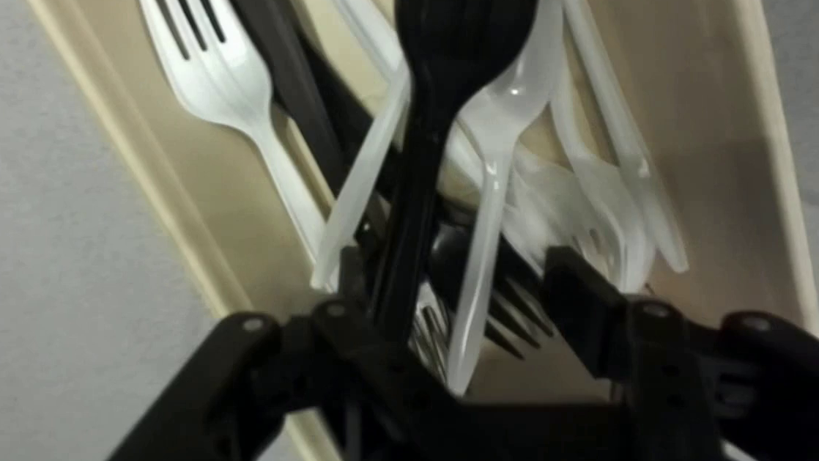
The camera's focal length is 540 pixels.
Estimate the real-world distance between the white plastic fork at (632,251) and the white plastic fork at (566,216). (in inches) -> about 0.9 inches
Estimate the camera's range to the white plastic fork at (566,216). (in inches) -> about 6.7 inches
